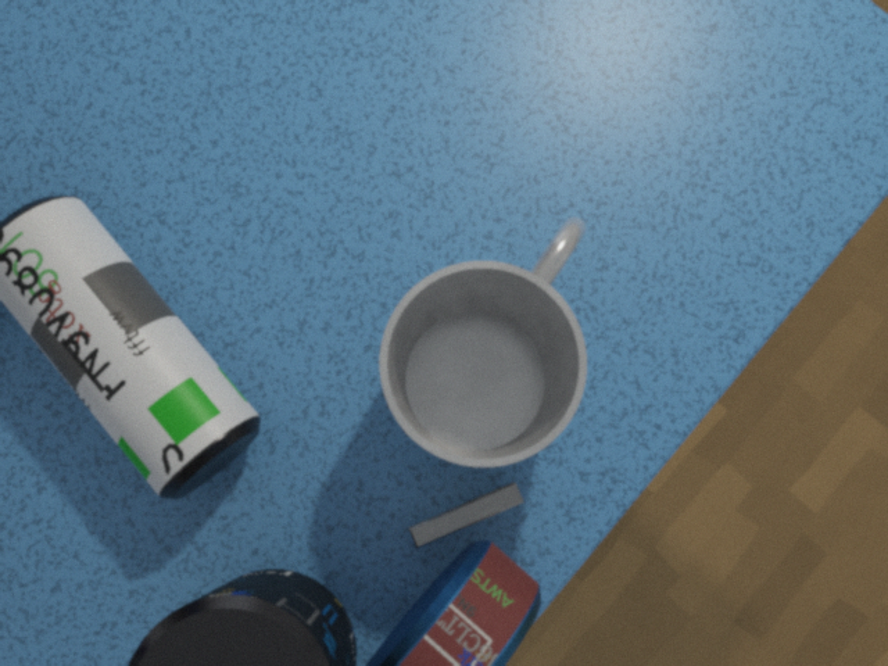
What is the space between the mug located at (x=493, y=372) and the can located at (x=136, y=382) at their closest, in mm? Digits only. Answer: 58
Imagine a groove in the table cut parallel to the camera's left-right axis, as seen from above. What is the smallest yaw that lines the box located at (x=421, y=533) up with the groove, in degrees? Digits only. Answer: 23
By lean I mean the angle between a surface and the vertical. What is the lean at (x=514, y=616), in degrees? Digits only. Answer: 49
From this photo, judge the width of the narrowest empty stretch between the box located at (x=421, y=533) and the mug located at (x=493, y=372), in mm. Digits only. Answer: 13
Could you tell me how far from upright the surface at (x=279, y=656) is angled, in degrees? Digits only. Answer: 90
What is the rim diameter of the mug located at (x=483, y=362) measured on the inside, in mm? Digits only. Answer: 74
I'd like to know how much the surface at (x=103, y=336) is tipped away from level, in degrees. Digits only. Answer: 2
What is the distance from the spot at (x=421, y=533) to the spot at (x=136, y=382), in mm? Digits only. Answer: 135
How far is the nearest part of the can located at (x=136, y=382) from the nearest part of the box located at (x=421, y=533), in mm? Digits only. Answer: 77
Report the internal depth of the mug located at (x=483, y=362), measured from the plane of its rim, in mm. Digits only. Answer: 76
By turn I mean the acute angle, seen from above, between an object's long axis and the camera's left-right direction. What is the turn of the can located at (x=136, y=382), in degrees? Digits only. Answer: 50
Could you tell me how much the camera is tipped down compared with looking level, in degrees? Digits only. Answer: 82
